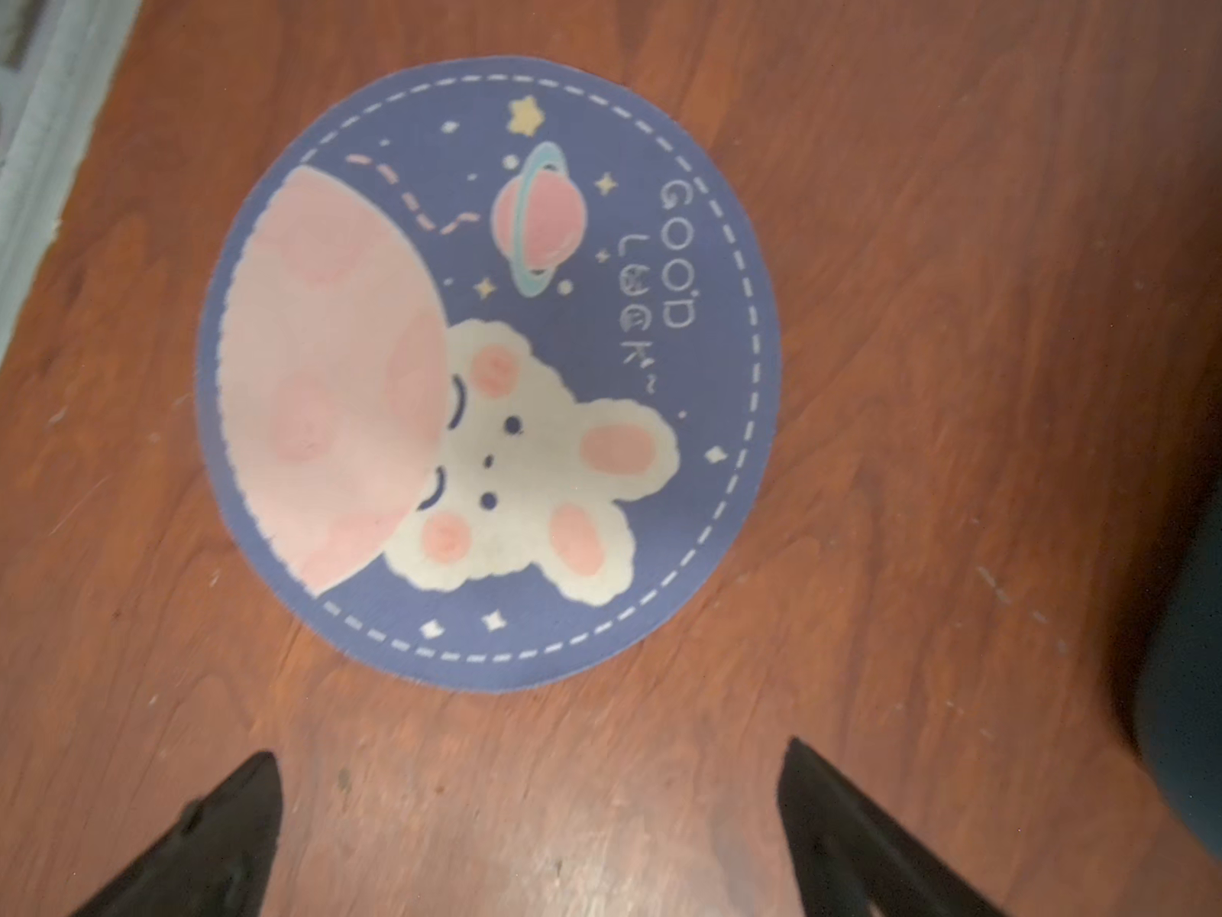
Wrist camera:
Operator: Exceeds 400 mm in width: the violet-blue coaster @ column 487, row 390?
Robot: no
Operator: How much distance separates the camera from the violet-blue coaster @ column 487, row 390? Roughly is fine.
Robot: about 158 mm
